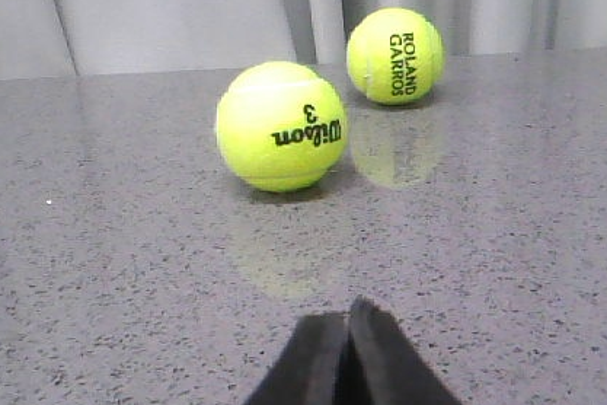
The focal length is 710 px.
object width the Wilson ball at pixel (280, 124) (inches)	2.6
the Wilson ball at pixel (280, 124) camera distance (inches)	13.6
